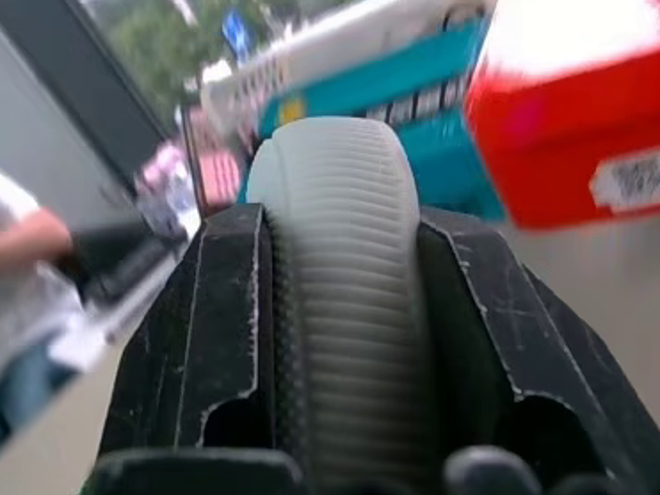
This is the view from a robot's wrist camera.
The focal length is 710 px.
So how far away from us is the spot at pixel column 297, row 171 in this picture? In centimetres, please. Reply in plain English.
The estimated depth of the spot at pixel column 297, row 171 from the camera is 9.3 centimetres.
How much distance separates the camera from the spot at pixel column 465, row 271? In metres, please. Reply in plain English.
The spot at pixel column 465, row 271 appears at a camera distance of 0.077 metres.
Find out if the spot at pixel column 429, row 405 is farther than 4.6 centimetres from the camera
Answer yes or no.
Yes.
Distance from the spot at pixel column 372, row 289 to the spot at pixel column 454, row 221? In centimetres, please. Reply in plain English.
Going straight from the spot at pixel column 454, row 221 to the spot at pixel column 372, row 289 covers 1.6 centimetres.
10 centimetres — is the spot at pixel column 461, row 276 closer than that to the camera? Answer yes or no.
Yes.
